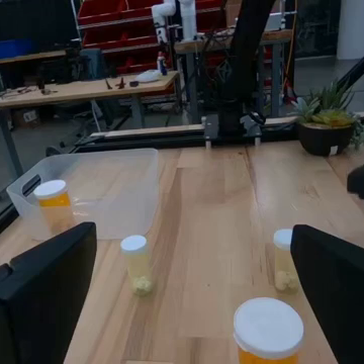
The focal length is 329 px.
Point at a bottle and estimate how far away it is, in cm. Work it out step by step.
Location: (268, 329)
Opposite edges: (234, 330), (304, 330)
Size in pixels = 304 - 234 = 70 px
Actual size ≈ 4.5 cm
Depth = focal length × actual size / size in pixels = 329 × 4.5 / 70 = 21.1 cm
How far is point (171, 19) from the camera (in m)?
2.58
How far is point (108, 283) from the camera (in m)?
0.37
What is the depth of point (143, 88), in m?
2.15
